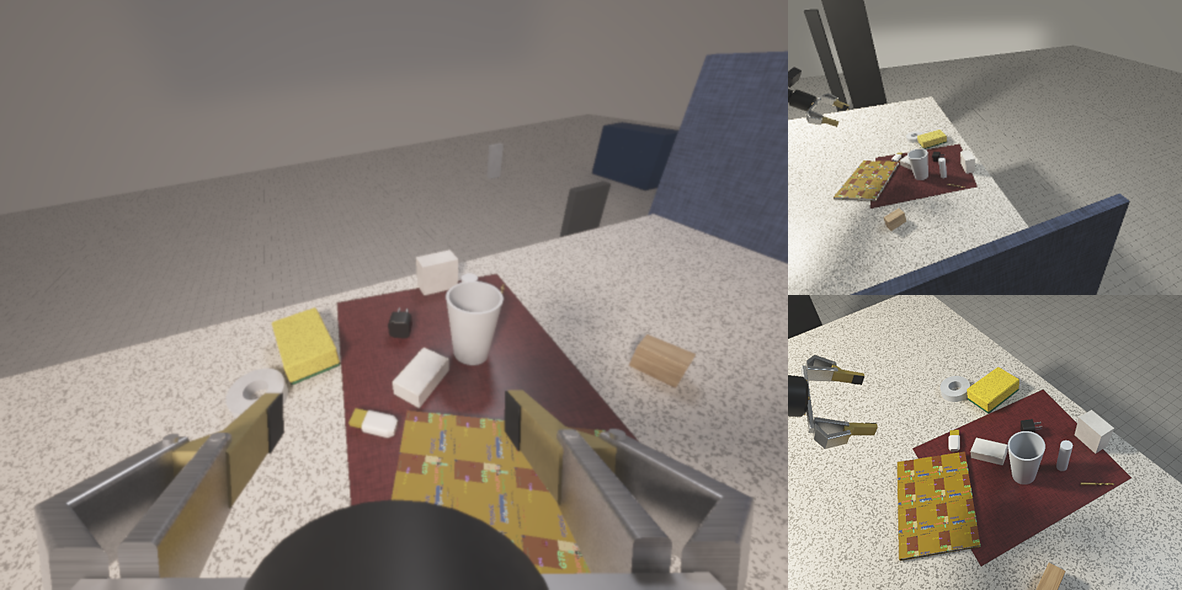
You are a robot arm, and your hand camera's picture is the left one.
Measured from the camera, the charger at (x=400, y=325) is 0.49 m away.
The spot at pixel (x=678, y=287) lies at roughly 0.54 m from the camera.
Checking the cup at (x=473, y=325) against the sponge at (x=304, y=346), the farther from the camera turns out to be the sponge.
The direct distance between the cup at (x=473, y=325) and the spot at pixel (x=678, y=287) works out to 0.40 m.
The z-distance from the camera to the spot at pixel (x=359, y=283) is 1.92 m.
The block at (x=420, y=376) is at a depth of 0.41 m.
